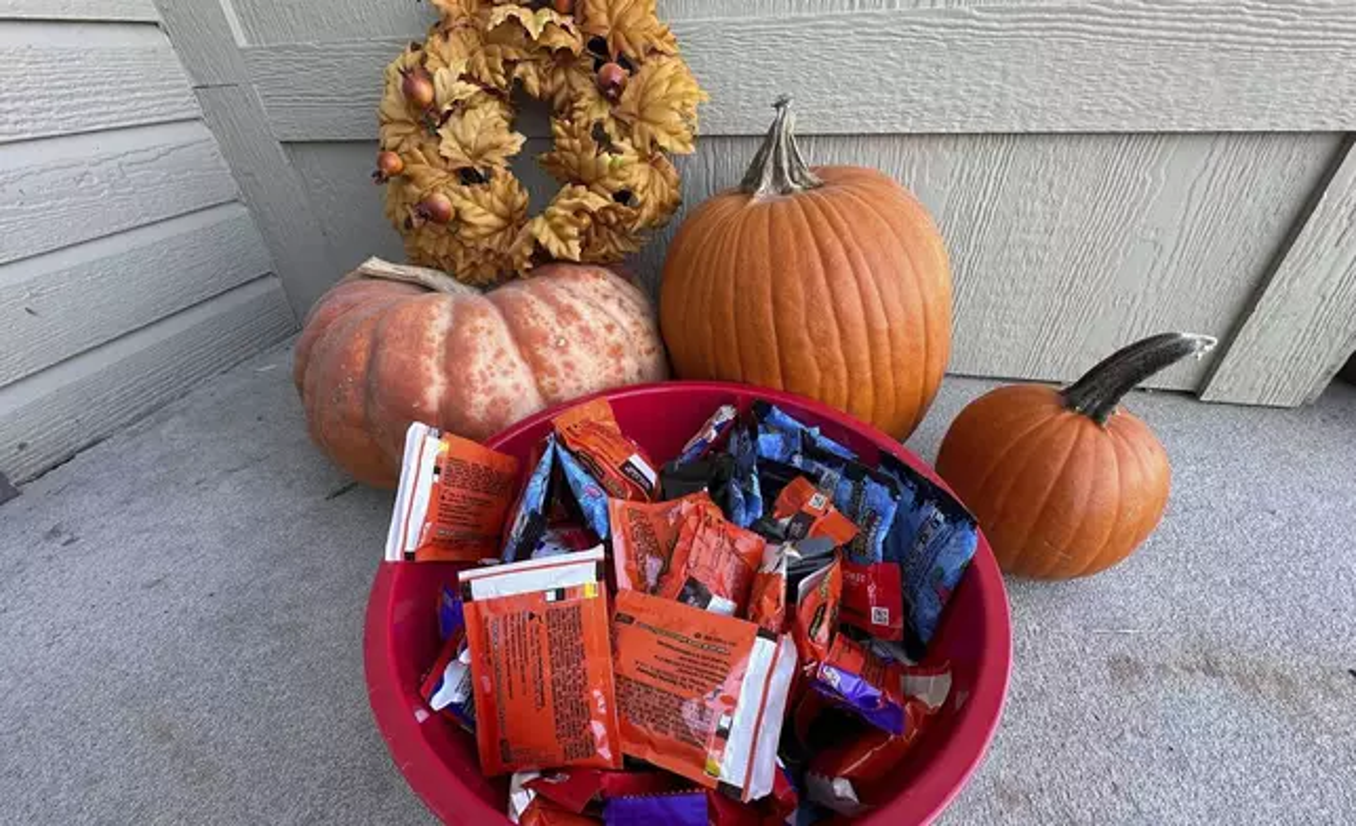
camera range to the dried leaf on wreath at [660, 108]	534 millimeters
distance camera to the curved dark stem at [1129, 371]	457 millimeters
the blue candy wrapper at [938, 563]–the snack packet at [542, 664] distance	211 millimeters
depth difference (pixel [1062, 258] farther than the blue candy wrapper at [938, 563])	251 millimeters
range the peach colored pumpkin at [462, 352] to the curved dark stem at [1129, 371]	434 millimeters
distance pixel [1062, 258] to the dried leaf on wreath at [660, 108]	374 millimeters
